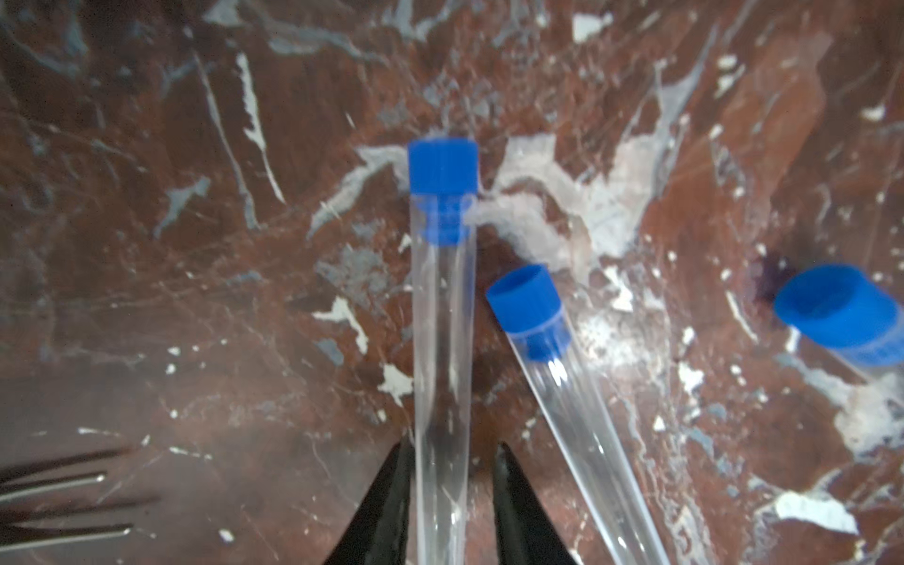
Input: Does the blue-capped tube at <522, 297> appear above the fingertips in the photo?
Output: Yes.
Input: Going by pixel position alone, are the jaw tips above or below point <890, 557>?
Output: Above.
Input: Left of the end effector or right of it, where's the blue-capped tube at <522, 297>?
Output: Right.
